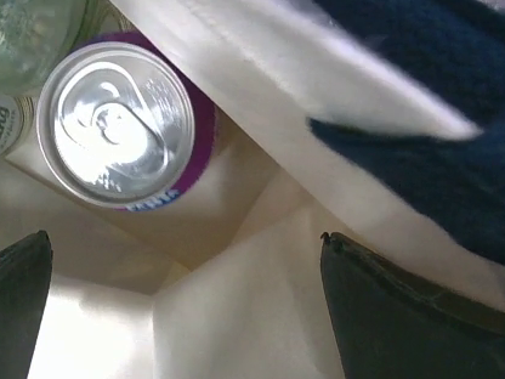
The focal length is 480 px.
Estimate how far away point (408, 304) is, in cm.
9.3
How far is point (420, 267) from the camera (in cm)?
10.9
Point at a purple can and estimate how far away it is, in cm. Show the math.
Location: (126, 130)
Edges: (57, 67), (187, 190)
Size in pixels = √((187 - 57)² + (190 - 67)²) = 179 px
Physical size ≈ 6.1 cm
Depth = focal length × physical size / size in pixels = 480 × 6.1 / 179 = 16.4 cm
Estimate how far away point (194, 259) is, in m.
0.283
